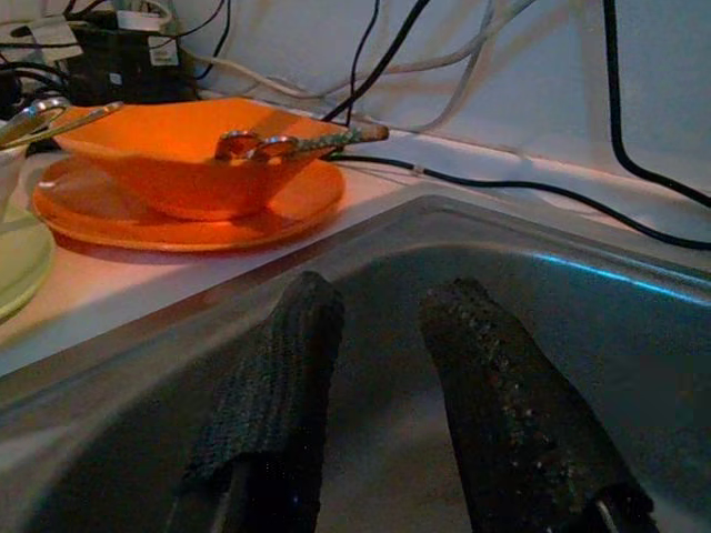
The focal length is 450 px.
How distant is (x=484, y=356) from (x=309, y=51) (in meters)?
0.494

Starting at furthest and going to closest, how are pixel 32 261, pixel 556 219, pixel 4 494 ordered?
pixel 556 219, pixel 32 261, pixel 4 494

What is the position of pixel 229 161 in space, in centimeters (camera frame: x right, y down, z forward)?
(-6.8, -5.5, 24.6)

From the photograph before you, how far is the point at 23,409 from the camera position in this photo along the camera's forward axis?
15.6cm

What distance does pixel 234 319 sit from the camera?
219 mm

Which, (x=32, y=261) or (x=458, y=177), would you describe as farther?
(x=458, y=177)

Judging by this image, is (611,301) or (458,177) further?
(458,177)

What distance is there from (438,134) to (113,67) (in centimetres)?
42.6

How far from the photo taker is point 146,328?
8.02 inches

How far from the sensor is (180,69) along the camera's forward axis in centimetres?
61.1

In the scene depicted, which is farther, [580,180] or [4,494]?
[580,180]

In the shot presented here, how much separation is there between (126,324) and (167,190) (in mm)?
96

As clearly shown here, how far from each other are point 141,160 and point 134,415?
135mm

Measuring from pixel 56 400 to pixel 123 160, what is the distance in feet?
0.431

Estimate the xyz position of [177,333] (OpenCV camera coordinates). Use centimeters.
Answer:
(-8.0, 3.4, 20.3)

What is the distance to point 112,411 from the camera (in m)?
0.164

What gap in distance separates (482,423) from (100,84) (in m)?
0.667

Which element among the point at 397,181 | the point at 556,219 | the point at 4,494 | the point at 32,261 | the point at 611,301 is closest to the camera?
the point at 4,494

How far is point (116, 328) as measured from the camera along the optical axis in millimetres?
203

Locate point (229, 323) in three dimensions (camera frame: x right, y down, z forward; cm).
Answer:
(-6.0, 3.1, 21.5)

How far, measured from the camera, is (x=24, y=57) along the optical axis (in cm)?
63.3

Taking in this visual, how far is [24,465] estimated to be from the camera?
13.8 centimetres

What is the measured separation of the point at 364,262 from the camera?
0.286 m
